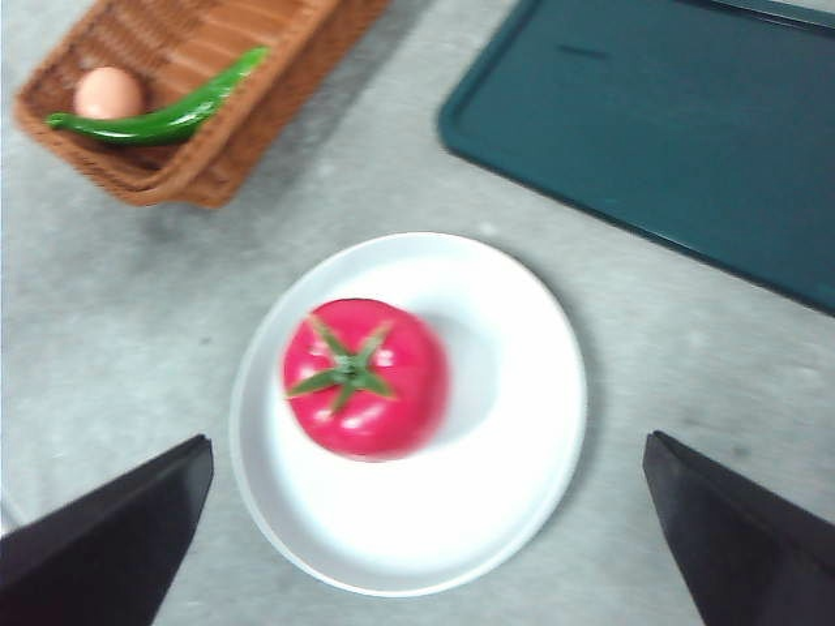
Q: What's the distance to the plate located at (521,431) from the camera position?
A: 288 mm
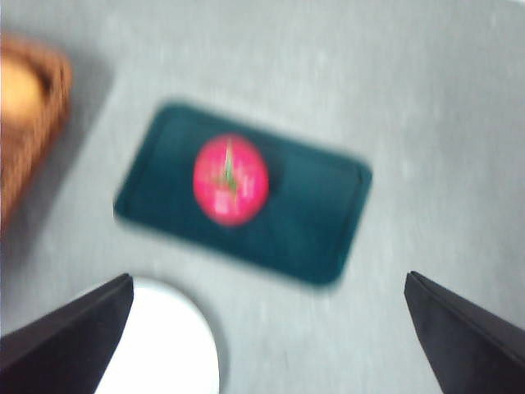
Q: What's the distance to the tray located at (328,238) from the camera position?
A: 412 mm
